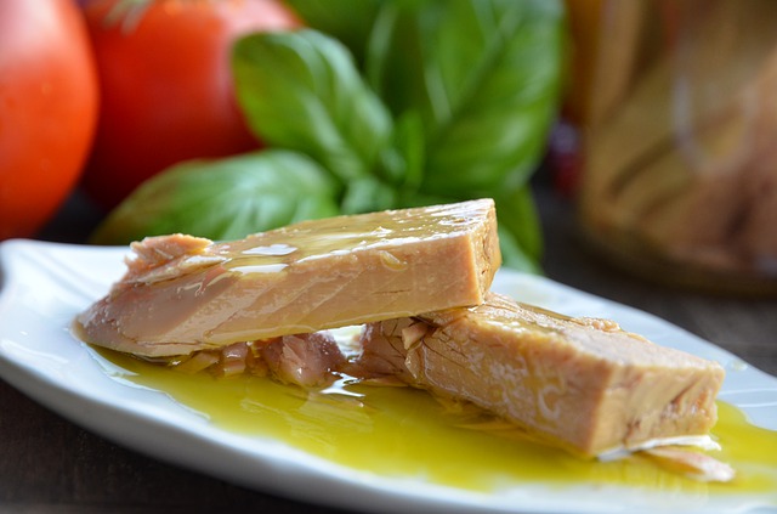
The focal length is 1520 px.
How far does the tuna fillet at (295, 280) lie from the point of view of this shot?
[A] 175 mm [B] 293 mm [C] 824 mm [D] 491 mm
[B]
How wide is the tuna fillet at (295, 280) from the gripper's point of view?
20 mm
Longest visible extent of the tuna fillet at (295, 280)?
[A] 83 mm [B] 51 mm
[A]
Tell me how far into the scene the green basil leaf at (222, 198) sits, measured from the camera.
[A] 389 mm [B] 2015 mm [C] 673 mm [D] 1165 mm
[A]
